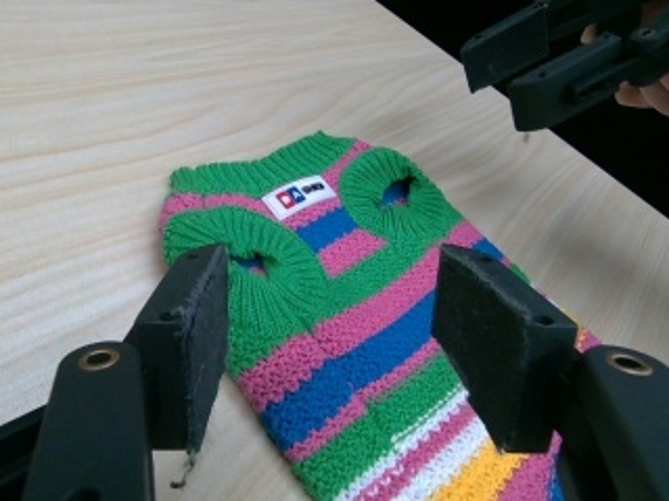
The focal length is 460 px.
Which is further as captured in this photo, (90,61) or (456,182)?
(456,182)

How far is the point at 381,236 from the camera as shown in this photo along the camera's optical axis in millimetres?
219

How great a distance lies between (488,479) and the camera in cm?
15.9

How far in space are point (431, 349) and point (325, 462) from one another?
0.065 meters

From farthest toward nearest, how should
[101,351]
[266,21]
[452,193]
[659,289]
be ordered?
[266,21], [659,289], [452,193], [101,351]

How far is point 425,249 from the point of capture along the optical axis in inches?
8.70

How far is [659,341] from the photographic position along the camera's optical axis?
0.275 m

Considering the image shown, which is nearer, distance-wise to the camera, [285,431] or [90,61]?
[285,431]

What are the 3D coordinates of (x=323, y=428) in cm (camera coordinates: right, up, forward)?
(-0.4, -5.7, 14.4)

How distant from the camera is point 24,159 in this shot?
169 millimetres

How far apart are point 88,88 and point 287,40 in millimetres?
164

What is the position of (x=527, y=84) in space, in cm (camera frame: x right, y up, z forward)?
(7.4, 6.4, 18.1)

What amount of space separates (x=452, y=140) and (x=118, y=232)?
0.245m

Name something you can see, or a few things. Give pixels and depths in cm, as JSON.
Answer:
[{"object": "small white label", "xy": [295, 195], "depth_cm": 20.6}]

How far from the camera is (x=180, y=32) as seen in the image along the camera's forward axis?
0.279 m

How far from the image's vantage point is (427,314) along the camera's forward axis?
196 mm

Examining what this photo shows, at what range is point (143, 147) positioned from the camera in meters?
0.201

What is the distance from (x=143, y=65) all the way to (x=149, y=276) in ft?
0.467
